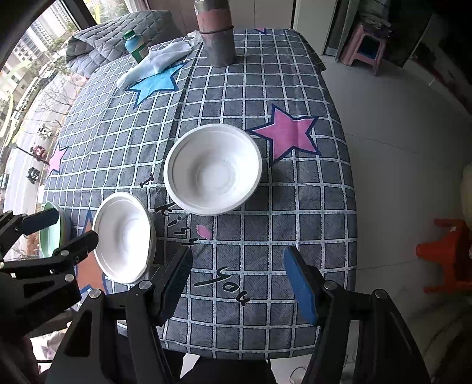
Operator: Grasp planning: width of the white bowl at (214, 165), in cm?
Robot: approximately 11.8 cm
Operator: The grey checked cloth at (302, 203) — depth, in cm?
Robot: approximately 22.7 cm
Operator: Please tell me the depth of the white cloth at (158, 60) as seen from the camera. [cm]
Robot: approximately 28.8 cm
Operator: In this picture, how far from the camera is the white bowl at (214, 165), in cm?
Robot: approximately 24.9 cm
